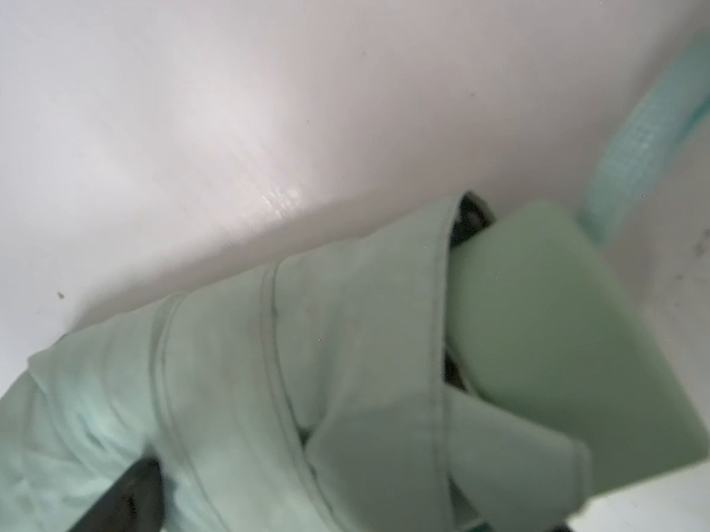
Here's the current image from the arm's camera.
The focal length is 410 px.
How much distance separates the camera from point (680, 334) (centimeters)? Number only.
9.2
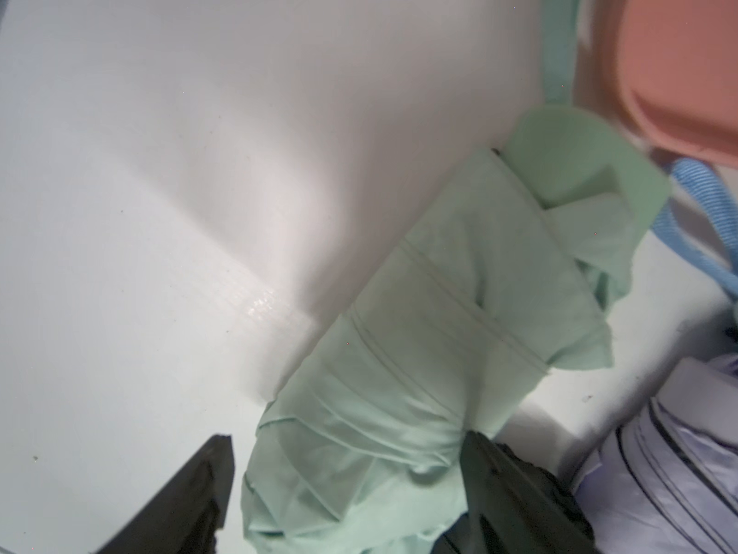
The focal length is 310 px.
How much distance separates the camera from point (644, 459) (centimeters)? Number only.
14.3
